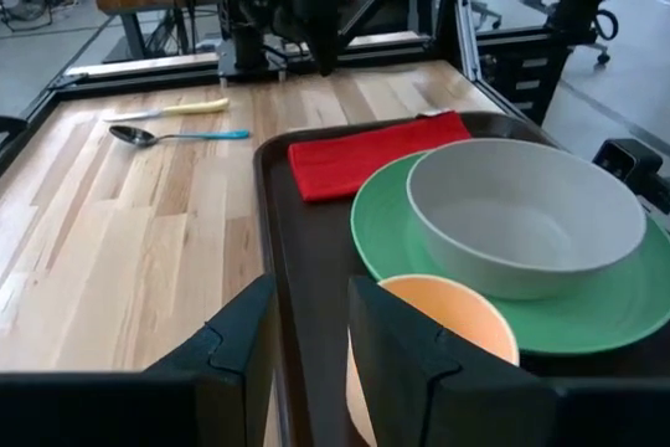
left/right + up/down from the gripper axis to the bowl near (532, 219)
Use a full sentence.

To line the gripper up with the bowl near (532, 219) in its own frame, it should move 23.0 centimeters right and 6.8 centimeters down.

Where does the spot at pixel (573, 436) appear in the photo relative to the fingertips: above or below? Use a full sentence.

In the photo, the spot at pixel (573, 436) is below the fingertips.

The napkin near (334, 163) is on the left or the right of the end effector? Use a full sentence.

To bring the tool in line with the napkin near (334, 163), nudge it right.

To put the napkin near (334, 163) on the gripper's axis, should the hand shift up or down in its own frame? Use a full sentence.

In the end effector's frame, pointing straight at the napkin near (334, 163) requires the gripper to move down.

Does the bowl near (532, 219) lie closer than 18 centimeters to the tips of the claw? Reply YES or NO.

NO

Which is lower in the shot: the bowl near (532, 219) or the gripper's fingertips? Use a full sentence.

In the shot, the gripper's fingertips appear lower than the bowl near (532, 219).

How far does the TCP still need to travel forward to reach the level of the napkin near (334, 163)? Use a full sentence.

The forward offset of the napkin near (334, 163) from the gripper's fingertips along the approach axis is 40.2 centimeters.

